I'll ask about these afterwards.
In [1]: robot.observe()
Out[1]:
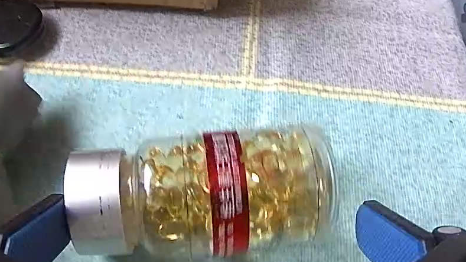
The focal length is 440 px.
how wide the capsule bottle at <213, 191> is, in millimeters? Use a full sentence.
The capsule bottle at <213, 191> is roughly 44 mm across.

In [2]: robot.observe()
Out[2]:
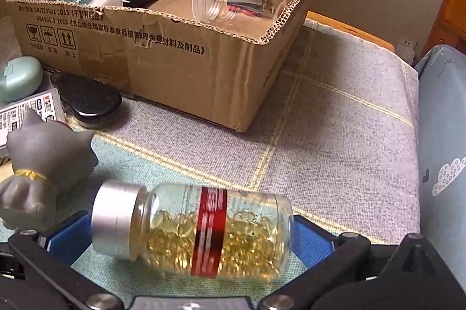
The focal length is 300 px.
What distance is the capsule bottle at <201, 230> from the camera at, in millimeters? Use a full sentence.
The image puts the capsule bottle at <201, 230> at a depth of 114 mm.

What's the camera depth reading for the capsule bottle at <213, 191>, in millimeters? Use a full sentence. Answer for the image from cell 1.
Relative to the camera, the capsule bottle at <213, 191> sits at a depth of 143 mm.

